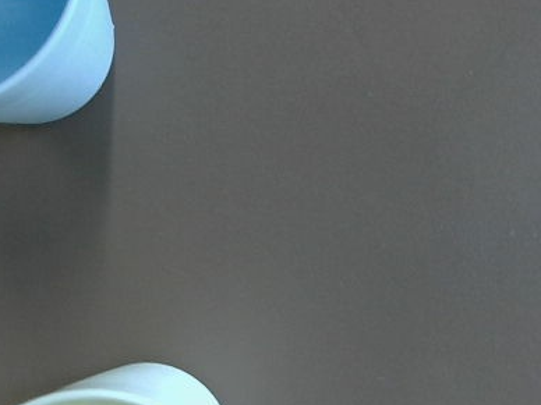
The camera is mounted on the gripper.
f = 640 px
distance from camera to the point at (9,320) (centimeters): 21.9
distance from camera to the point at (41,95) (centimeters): 16.5
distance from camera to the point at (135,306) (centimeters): 22.1
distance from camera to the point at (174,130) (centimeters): 22.4
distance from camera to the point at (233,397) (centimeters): 22.1
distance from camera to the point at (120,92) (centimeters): 22.4
